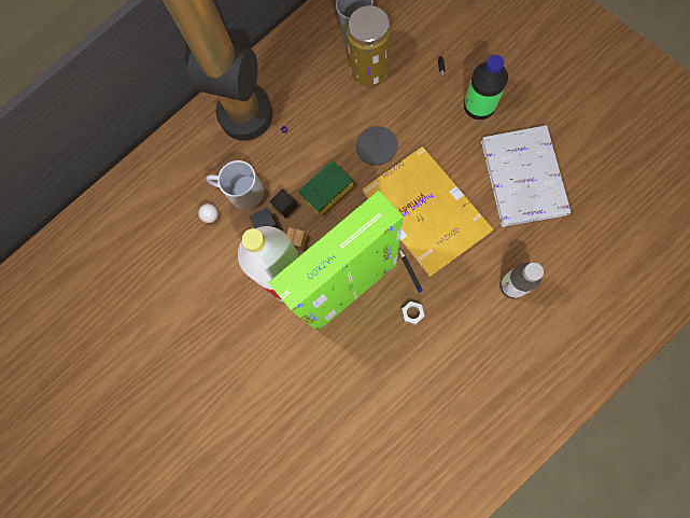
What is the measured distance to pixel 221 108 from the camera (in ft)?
3.43

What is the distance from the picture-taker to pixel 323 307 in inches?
31.38

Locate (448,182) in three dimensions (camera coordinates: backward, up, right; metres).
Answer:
(-0.993, 0.153, 0.208)

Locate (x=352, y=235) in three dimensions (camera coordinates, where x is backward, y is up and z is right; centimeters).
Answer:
(-68.0, 3.3, 1.0)

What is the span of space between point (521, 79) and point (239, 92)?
591 mm

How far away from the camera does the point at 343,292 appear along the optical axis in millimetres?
817

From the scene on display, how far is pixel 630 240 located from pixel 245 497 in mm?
879

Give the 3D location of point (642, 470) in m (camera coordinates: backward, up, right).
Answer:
(-1.462, -0.634, 0.891)

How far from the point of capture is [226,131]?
1.05m

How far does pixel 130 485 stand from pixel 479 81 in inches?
40.11

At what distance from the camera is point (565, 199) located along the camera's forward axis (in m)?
0.96

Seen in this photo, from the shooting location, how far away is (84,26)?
6.557 ft

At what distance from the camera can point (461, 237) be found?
3.162ft

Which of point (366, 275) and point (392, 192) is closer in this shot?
point (366, 275)

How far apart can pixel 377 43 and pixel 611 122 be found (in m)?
0.50

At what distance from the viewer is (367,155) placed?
103.0cm

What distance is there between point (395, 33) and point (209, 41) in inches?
18.65

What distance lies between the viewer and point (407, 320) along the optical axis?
92.4cm

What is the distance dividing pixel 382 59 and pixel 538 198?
1.367 feet
